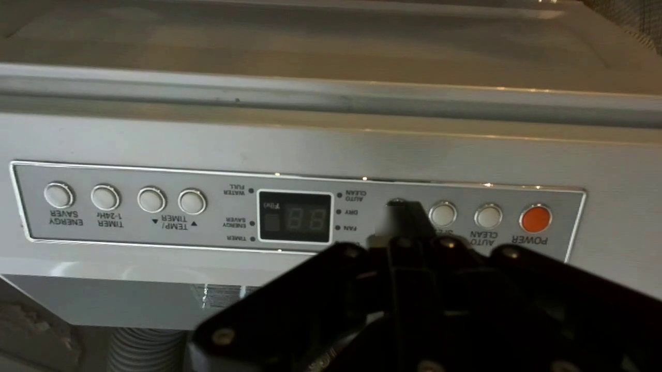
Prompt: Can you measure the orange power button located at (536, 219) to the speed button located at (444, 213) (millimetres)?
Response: 51 mm

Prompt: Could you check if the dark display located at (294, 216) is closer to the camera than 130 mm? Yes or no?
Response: no

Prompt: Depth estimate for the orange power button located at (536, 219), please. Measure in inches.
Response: 8.4 in

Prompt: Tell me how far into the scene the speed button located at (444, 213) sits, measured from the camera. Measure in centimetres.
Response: 21.3 cm

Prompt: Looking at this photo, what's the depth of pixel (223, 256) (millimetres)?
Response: 224 mm

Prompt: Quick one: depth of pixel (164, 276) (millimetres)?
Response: 229 mm

